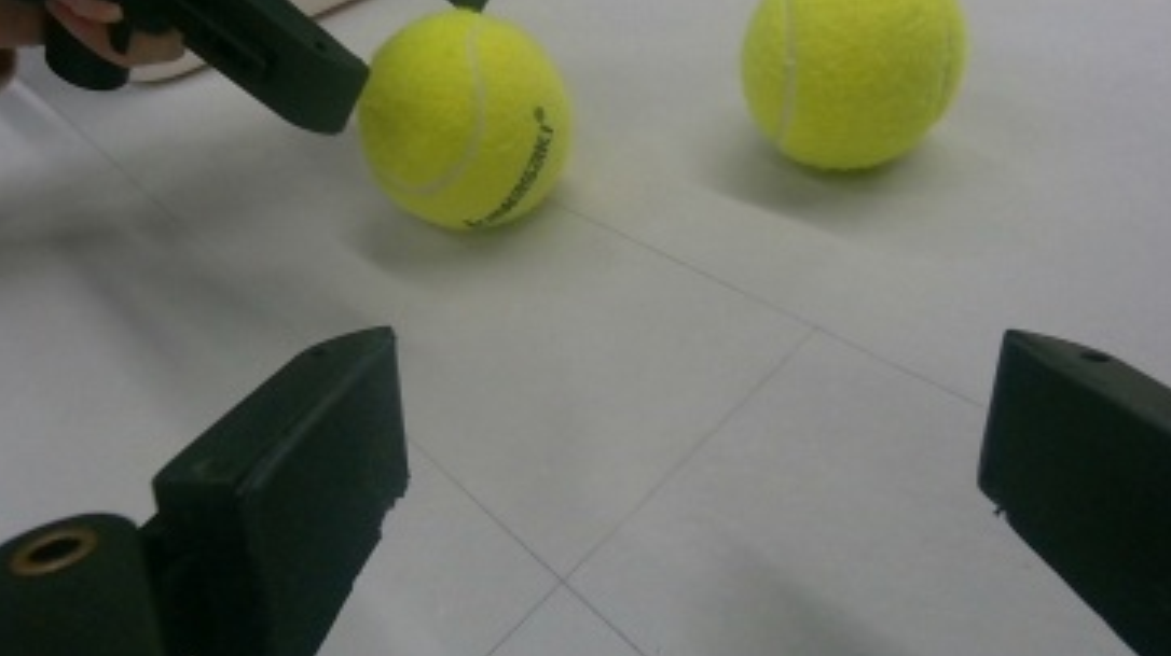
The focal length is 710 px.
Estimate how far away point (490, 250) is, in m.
0.232
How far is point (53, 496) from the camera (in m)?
0.182
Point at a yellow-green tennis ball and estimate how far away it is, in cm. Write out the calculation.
Position in the image: (852, 46)
Opposite edges: (742, 56), (962, 56)
Size in pixels = 962 - 742 = 220 px
Physical size: about 6.3 cm
Distance from the camera = focal length * physical size / size in pixels = 710 * 6.3 / 220 = 20.3 cm
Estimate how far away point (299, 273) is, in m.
0.237
